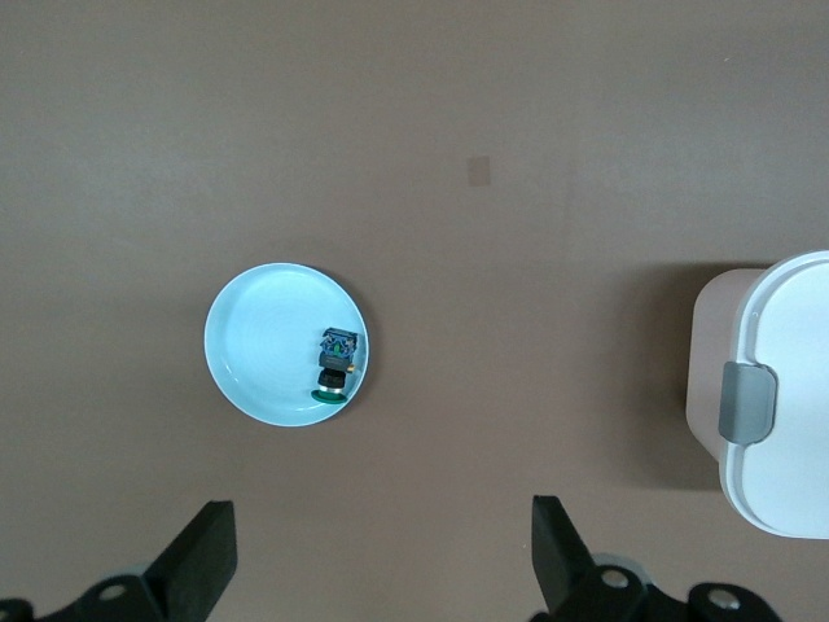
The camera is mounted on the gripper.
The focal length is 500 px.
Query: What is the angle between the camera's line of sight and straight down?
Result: about 9°
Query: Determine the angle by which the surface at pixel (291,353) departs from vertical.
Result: about 90°
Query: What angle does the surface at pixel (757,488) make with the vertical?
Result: about 88°
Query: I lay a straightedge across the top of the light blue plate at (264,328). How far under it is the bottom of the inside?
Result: about 1.7cm
